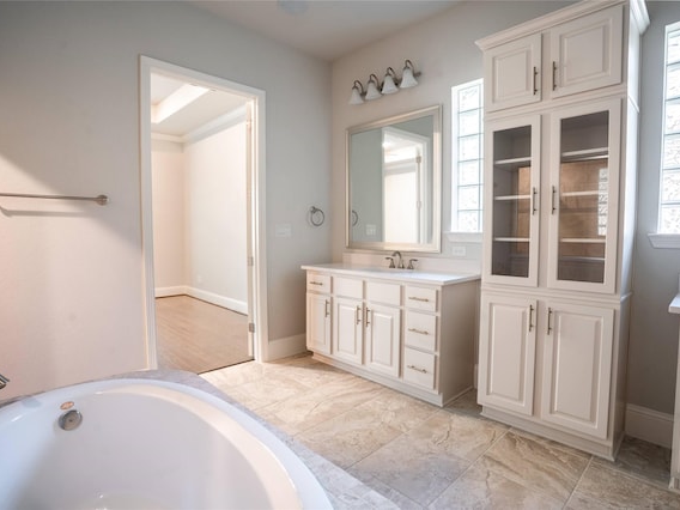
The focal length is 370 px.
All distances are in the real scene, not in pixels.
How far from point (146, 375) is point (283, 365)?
5.31 feet

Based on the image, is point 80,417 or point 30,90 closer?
point 80,417

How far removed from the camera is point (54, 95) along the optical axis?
2.32 m

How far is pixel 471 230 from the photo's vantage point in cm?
282

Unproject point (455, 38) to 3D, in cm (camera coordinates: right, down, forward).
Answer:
(87, -162, 279)

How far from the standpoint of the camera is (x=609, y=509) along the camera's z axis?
153 centimetres

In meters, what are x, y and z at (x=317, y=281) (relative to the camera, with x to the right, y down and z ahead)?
(-0.19, 0.23, 3.27)

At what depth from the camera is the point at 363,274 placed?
2.84m

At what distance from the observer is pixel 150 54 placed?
267 centimetres

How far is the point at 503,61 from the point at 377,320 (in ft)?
6.07

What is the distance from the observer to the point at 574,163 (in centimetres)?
198

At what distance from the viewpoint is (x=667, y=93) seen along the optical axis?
1988 mm

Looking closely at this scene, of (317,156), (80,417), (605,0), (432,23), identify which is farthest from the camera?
(317,156)

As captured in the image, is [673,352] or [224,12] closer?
[673,352]

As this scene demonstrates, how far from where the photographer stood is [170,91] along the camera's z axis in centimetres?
501

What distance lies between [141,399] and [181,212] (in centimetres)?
569

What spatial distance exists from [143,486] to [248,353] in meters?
2.08

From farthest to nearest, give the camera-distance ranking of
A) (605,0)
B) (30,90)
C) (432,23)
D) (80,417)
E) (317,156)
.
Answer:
1. (317,156)
2. (432,23)
3. (30,90)
4. (605,0)
5. (80,417)

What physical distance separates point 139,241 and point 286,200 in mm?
1296

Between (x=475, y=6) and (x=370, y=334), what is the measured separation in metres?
2.51

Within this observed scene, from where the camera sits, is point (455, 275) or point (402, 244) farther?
point (402, 244)

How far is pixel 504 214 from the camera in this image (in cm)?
225

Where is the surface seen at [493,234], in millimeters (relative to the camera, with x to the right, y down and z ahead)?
(943, -128, 2259)
